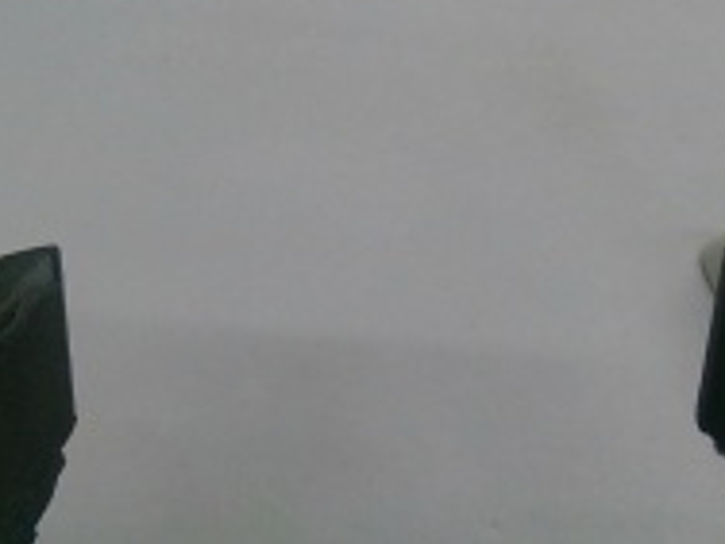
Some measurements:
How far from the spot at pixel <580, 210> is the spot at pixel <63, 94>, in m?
0.145 m
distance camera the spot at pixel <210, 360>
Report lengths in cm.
17.2 cm
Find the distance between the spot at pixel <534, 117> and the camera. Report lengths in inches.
9.9 in
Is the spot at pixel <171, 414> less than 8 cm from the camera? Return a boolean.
false
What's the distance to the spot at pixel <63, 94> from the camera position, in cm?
23.0 cm
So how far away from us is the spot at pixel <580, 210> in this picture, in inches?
8.8 in
